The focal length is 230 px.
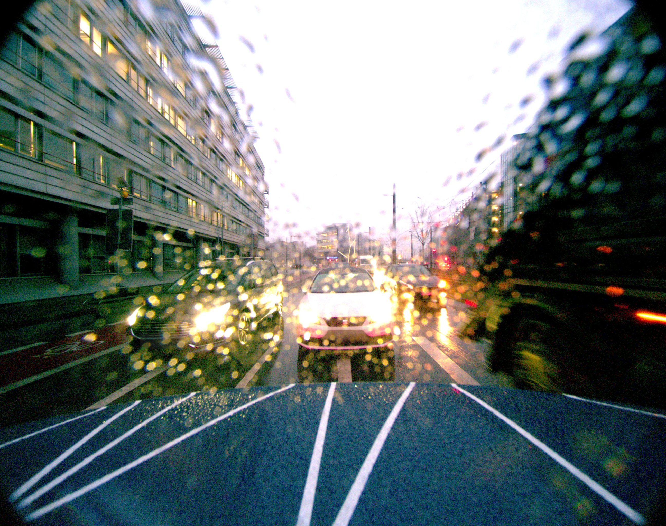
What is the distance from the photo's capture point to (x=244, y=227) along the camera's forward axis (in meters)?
35.0

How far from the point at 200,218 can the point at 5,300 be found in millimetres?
15278

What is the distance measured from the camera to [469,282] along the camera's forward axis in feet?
9.66

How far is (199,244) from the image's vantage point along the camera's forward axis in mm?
22728

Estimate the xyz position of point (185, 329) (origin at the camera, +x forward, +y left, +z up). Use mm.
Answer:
(3545, 2257, -961)

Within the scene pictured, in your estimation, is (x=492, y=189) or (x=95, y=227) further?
(x=95, y=227)

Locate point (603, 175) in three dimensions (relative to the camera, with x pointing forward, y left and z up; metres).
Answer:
(1.67, -1.92, 0.64)

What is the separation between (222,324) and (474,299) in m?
3.83

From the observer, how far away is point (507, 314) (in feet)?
7.67

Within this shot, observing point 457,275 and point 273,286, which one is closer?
point 273,286

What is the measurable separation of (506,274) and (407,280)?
22.0 feet

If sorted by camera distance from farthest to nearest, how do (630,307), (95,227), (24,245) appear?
(95,227)
(24,245)
(630,307)

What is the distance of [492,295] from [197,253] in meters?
25.2

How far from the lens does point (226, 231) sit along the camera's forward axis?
1090 inches

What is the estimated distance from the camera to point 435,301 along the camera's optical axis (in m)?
8.37

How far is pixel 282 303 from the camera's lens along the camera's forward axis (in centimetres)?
749

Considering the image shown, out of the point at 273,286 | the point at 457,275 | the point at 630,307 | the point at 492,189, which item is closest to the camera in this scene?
the point at 630,307

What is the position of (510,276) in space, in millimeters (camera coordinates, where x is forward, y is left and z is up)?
(2333, -1762, -106)

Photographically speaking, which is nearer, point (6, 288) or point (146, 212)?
point (6, 288)

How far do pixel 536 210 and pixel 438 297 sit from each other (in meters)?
7.19

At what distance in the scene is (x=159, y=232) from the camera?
667 inches

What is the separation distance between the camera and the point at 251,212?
39173 mm

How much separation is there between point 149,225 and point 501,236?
19686 mm
